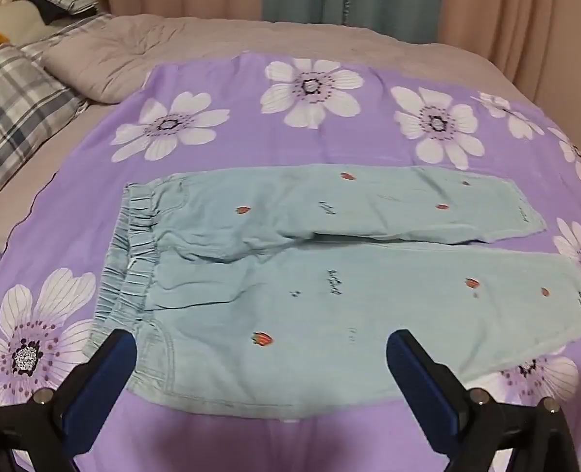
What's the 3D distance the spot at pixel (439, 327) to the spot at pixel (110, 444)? 19.4 cm.
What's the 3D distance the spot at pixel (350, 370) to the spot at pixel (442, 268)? 8.9 cm.
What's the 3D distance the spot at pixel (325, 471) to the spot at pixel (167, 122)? 32.8 cm.
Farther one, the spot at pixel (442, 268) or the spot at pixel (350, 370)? The spot at pixel (442, 268).
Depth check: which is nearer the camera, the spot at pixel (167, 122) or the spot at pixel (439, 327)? The spot at pixel (439, 327).
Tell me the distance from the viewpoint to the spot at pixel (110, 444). 10.7 cm.
